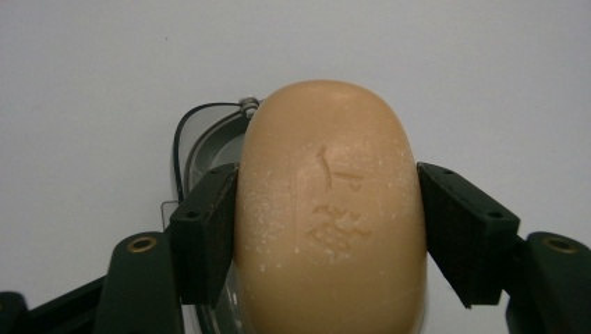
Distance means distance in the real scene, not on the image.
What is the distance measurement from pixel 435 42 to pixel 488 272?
9.42 inches

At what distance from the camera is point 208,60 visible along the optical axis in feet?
0.743

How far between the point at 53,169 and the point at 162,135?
6.3 centimetres

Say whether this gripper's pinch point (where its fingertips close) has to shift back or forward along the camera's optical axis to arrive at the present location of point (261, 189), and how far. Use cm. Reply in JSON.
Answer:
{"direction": "back", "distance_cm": 3.3}

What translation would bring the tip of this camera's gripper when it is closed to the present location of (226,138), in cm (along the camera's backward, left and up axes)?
(-4.4, 4.6, 2.1)

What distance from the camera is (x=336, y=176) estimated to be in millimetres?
78

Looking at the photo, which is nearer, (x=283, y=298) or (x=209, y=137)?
(x=283, y=298)

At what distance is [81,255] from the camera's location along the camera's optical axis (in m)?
0.154

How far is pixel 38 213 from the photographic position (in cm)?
16.3

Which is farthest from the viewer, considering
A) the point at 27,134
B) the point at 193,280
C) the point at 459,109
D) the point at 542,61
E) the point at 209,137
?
the point at 542,61

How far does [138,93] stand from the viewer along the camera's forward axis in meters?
0.207

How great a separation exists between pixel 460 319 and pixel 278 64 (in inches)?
7.80

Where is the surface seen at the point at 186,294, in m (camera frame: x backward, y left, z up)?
(-0.069, 0.025, -0.029)

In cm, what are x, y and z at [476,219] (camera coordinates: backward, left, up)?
(-6.7, -4.1, -1.2)

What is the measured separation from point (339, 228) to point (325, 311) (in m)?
0.019

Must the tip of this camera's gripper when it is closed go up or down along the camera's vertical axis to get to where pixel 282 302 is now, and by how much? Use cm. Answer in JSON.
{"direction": "down", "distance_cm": 2.5}

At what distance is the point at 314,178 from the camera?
3.06 inches

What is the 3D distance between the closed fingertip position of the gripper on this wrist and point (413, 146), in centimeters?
11.3

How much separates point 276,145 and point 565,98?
0.866ft

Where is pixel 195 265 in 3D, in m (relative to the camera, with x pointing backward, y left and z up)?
(-0.067, 0.022, -0.022)

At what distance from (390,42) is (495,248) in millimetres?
224

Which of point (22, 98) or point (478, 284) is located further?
point (22, 98)

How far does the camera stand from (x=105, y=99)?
20.3 cm

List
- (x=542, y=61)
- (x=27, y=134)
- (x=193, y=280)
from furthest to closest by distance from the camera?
(x=542, y=61), (x=27, y=134), (x=193, y=280)

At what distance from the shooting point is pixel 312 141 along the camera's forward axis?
0.082m

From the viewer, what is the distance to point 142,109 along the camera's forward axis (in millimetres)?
201

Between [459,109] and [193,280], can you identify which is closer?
[193,280]
